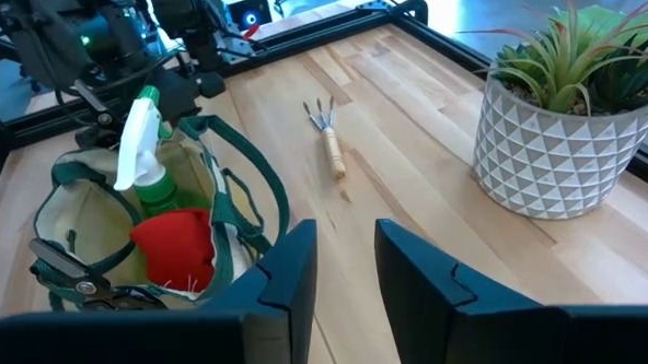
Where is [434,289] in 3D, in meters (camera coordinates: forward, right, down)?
(0.066, 0.020, 0.020)

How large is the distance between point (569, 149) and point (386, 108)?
10.34 inches

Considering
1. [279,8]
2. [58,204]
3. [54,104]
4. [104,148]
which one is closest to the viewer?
[58,204]

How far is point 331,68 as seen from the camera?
1.997 feet

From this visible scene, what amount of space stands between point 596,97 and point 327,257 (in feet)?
0.852

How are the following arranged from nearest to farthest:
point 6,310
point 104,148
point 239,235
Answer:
point 239,235 < point 104,148 < point 6,310

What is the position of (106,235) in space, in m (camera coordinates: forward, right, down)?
(0.280, -0.173, 0.043)

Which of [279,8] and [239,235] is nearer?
[239,235]

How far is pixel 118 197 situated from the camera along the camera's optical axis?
0.946 feet

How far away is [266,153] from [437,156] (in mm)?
220

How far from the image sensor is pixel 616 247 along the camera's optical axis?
320 mm

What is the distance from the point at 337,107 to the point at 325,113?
2.1cm

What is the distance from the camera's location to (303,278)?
2.87 inches

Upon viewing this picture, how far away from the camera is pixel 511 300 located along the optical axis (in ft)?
0.202

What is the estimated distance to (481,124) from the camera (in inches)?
13.93

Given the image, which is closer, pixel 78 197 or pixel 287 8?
pixel 78 197

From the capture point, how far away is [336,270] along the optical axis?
34.4 cm

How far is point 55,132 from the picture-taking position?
0.586 m

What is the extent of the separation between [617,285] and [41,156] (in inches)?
29.41

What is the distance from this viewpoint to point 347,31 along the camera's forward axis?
679 millimetres

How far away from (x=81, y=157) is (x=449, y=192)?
1.150ft

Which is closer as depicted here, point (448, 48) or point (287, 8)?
point (448, 48)

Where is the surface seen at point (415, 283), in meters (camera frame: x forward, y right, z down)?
(0.075, 0.019, 0.021)
